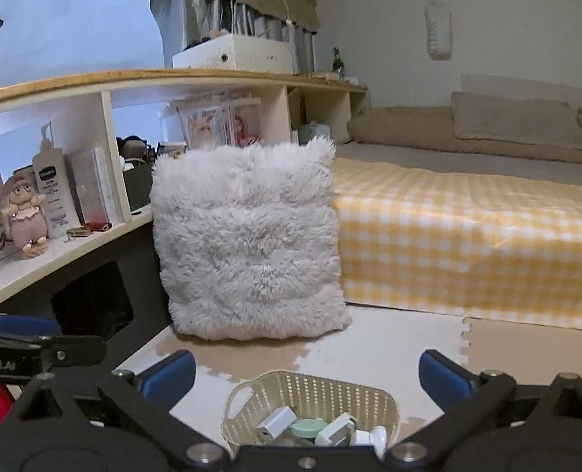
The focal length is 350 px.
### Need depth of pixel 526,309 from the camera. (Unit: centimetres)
About 57.5 cm

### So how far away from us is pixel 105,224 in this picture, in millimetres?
About 589 mm

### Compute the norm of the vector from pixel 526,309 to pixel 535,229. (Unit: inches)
About 7.0 in

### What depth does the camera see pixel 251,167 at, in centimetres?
About 62.6 cm

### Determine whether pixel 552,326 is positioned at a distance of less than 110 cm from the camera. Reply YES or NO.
YES

